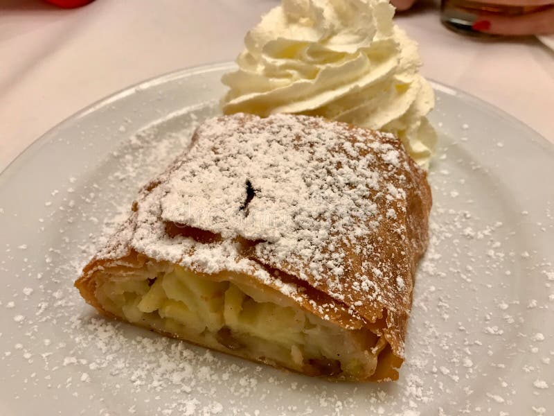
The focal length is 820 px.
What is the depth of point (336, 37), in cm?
31.8
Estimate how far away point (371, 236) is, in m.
0.261
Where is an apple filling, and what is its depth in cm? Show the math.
Location: (239, 322)
Endpoints: (98, 282), (377, 359)
Apparent span = √((377 - 98)² + (359 - 282)²) = 289 px
Actual span ≈ 9.3 cm
Depth = focal length · actual span / apparent span = 820 · 9.3 / 289 = 26.4 cm
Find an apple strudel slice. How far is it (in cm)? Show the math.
Location: (275, 247)
Endpoints: (84, 269), (424, 238)
Apparent span = √((424 - 84)² + (269 - 238)²) = 341 px
Actual span ≈ 11.0 cm
Depth = focal length · actual span / apparent span = 820 · 11.0 / 341 = 26.5 cm
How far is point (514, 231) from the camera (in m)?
0.295
